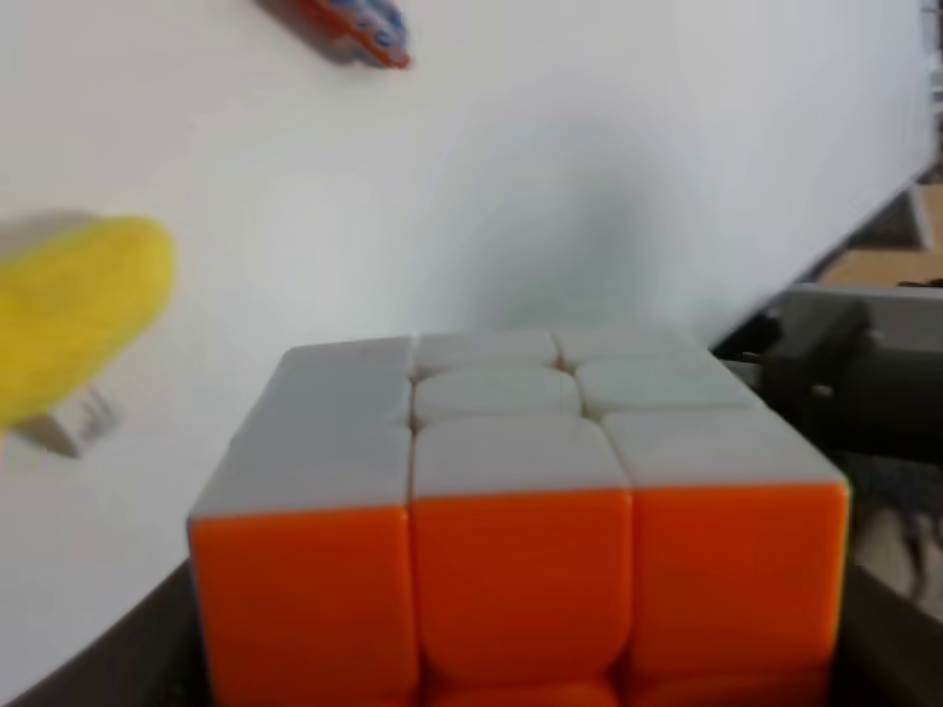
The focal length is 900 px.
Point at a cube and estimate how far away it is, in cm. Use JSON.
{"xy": [522, 501], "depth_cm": 7.1}
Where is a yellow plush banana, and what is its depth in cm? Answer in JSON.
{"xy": [83, 290], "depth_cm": 26.9}
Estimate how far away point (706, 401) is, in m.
0.090
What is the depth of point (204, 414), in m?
0.341
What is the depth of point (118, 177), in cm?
31.1
